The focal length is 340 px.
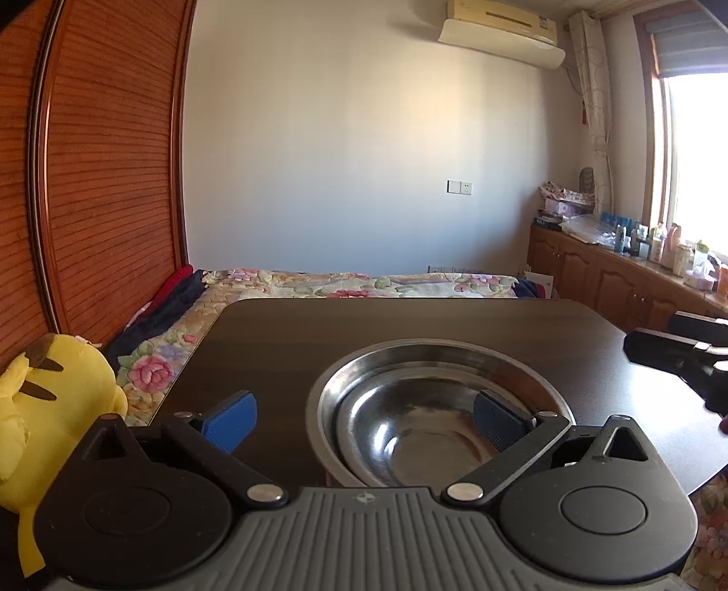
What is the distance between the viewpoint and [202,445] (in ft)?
0.26

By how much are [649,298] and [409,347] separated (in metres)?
1.51

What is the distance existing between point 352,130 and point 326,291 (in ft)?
3.95

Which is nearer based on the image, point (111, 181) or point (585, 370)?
point (585, 370)

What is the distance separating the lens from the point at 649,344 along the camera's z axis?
0.13 m

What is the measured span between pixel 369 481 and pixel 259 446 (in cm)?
13.2

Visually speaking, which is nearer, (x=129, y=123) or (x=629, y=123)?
(x=129, y=123)

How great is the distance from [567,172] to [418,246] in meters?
1.30

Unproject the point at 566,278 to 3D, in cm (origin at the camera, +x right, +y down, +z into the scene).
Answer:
(121.6, -23.6, 181.4)

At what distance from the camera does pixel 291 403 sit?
322 mm

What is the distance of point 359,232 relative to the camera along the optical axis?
2172 millimetres

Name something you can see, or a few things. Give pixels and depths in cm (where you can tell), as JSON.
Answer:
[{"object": "wardrobe", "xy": [100, 159], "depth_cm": 63.1}, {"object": "bed", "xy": [364, 284], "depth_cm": 144.7}, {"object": "yellow plush", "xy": [50, 409]}, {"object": "nested steel bowls", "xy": [437, 409], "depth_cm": 25.3}]

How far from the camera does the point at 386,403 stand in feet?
0.81

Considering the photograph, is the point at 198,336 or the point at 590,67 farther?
the point at 590,67

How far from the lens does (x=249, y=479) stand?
0.07 m

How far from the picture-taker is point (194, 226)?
207.2 centimetres

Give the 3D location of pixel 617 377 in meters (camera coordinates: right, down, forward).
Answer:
(0.334, 0.080, 0.360)

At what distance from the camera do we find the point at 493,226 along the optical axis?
7.184ft
